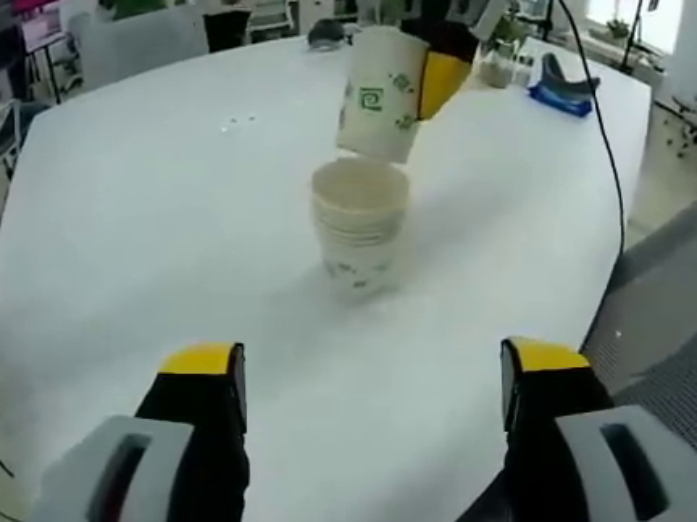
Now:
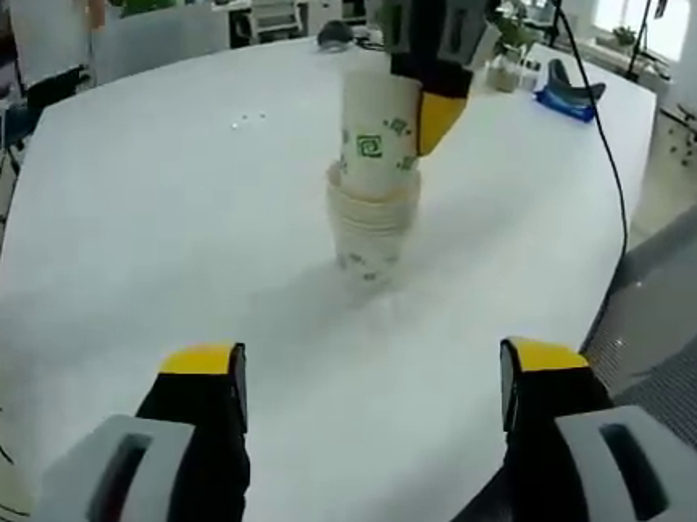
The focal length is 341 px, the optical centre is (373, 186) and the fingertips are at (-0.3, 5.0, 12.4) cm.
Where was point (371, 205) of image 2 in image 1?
[356, 213]
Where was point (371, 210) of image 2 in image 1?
[357, 218]
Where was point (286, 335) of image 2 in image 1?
[284, 337]
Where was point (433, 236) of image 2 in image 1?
[425, 235]
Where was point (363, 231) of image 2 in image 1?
[350, 241]
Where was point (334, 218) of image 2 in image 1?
[321, 229]
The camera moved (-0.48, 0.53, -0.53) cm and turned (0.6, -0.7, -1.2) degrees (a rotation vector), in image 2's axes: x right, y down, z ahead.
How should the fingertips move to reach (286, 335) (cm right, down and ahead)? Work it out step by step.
Same point in image 1: (284, 337)
Lens distortion: too large to triangulate
Depth by eye ≈ 26.4 cm
Right of the camera ≈ -7.4 cm
Down from the camera ≈ 12.8 cm
From the fingertips = (right, down, depth) - fingertips = (-7.4, 12.8, 26.4) - (-0.3, 5.0, 12.4) = (-7.1, 7.8, 14.0) cm
If I closed now, would that point be between the fingertips? no
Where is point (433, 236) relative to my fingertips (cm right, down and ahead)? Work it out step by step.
Same point in image 1: (425, 235)
Lens distortion: small
Without the rotation = (425, 235) rotated by (-0.6, 0.7, 1.2) degrees = (428, 240)
Shift in x = 428 - 433 = -5 px, too small to triangulate
Depth by eye ≈ 37.8 cm
Right of the camera ≈ 6.8 cm
Down from the camera ≈ 5.6 cm
From the fingertips = (right, down, depth) - fingertips = (6.8, 5.6, 37.8) - (-0.3, 5.0, 12.4) = (7.1, 0.6, 25.4) cm
If I closed now, would that point be between the fingertips? no
